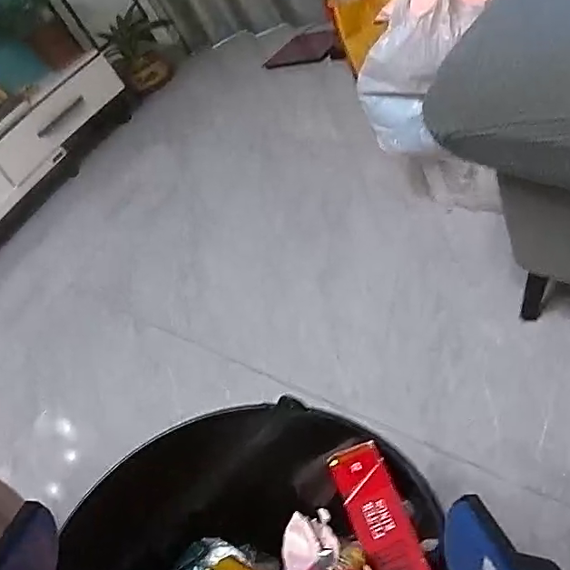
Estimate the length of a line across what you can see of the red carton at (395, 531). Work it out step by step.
Actual size ≈ 2.4 cm
Opposite edges: (360, 546), (415, 524)
Apparent size = sqrt((415 - 360)^2 + (546 - 524)^2) = 59 px
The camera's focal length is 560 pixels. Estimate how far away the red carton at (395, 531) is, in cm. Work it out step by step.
Distance = focal length * actual size / apparent size = 560 * 2.4 / 59 = 22.8 cm
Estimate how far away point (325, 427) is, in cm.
27.1
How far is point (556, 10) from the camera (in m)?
0.472
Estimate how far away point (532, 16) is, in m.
0.490
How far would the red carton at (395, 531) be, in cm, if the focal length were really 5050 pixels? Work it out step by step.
Distance = focal length * actual size / apparent size = 5050 * 2.4 / 59 = 205.4 cm
